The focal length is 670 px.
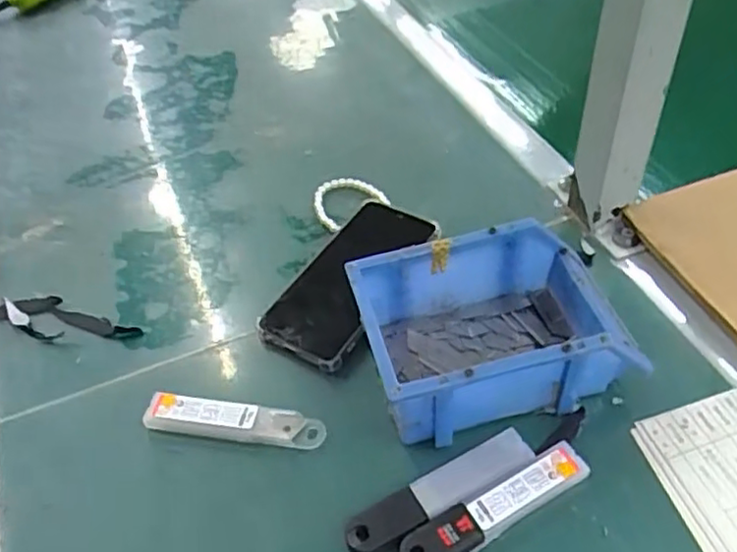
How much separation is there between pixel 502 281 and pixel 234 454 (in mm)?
231

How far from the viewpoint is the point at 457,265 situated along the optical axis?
487 mm

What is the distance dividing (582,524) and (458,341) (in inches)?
5.89

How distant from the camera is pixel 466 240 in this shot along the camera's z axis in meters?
0.472

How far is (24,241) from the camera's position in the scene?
62.4cm

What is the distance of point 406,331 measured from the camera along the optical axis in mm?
504

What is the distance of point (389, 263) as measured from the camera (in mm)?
470

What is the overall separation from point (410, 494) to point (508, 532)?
6.3 cm

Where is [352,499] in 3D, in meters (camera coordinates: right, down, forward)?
(-0.010, 0.141, 0.425)

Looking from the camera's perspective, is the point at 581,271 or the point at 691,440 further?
the point at 581,271

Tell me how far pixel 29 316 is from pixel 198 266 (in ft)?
0.465

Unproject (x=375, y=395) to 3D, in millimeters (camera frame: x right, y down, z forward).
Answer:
(5, 85, 481)

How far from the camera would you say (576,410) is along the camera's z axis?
0.458 metres

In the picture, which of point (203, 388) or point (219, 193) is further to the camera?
point (219, 193)

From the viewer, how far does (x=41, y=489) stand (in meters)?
0.471

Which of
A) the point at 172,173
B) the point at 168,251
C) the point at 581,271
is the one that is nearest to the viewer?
the point at 581,271

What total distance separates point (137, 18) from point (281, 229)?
1.499ft

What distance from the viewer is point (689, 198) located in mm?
558

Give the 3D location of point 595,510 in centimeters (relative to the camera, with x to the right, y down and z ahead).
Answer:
(13.9, 14.4, 41.4)

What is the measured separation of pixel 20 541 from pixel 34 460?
5.6 centimetres

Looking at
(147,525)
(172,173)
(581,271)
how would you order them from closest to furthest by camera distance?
(147,525) → (581,271) → (172,173)

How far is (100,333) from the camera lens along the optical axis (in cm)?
54.1

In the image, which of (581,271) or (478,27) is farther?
(478,27)
